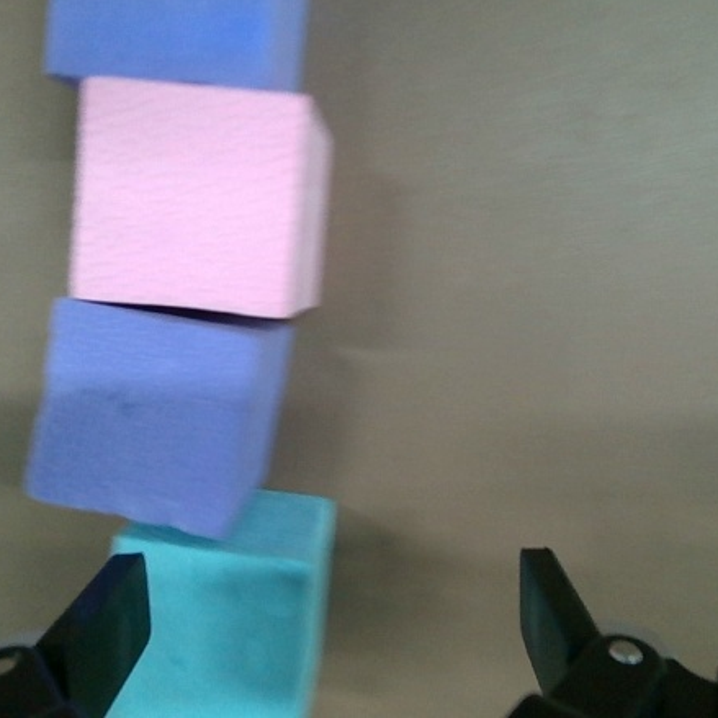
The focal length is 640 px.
| the pink block near (201, 179) left-right relation to gripper | left |
| gripper lateral delta to the light blue block near (237, 604) | 29 mm to the left |
| remaining stroke from the jaw tips to the light blue block near (237, 604) | 11 mm |
| left or right from the gripper to the purple block near (154, 432) | left |
